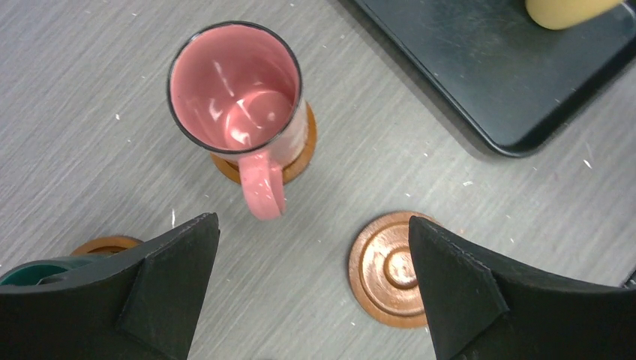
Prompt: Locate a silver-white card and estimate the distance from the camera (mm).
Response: I don't see the silver-white card anywhere in the frame.

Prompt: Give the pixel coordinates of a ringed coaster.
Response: (382, 270)

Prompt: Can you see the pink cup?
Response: Yes.

